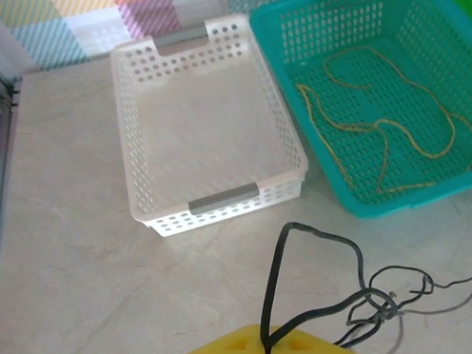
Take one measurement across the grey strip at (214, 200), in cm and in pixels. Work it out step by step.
Real size ≈ 7.9 cm
Endpoints: (189, 209), (257, 188)
Size in pixels = sqrt((257 - 189)^2 + (209 - 188)^2) = 71 px
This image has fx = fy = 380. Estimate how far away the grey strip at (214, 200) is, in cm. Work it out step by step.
Depth = focal length * real size / size in pixels = 380 * 7.9 / 71 = 42.3 cm
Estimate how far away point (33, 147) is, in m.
0.576
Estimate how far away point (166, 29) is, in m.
0.644
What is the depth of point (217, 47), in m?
0.578
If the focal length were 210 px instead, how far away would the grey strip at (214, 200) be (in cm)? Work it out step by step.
Depth = focal length * real size / size in pixels = 210 * 7.9 / 71 = 23.4 cm
